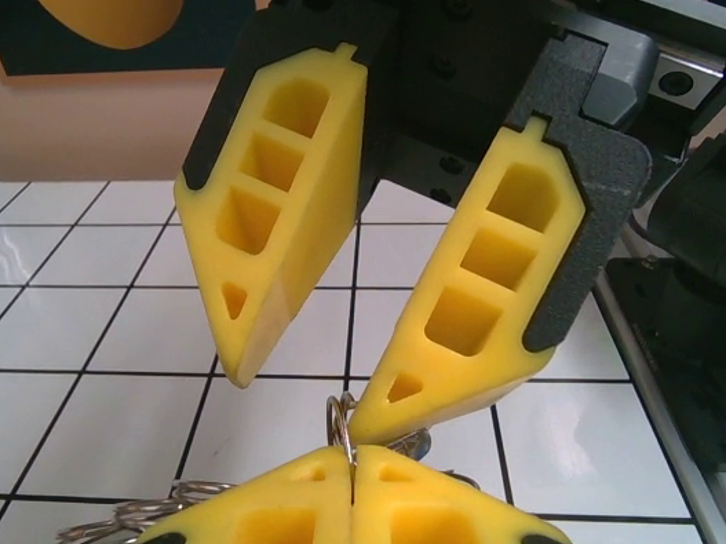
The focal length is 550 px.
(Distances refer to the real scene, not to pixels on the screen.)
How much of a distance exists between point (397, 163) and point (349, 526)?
0.344ft

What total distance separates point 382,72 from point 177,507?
0.290 m

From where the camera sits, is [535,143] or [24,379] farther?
[24,379]

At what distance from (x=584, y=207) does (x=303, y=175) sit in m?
0.049

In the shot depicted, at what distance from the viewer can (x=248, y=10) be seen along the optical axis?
22.54 inches

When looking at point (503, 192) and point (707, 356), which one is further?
point (707, 356)

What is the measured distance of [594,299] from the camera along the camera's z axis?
0.454 metres

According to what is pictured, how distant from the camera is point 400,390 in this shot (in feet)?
0.318

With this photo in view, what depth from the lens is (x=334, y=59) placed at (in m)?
0.101

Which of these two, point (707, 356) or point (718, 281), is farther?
point (707, 356)

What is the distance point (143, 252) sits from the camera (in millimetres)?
520

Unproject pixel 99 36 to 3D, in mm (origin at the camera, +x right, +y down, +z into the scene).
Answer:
(-293, -262, 594)

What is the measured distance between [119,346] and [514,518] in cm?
41.2

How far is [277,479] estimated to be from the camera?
0.254 ft

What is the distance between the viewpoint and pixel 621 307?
435mm

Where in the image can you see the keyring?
(340, 424)

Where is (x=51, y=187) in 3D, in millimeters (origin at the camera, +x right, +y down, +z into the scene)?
(-368, -99, 628)

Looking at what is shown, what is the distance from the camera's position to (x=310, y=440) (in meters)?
0.350
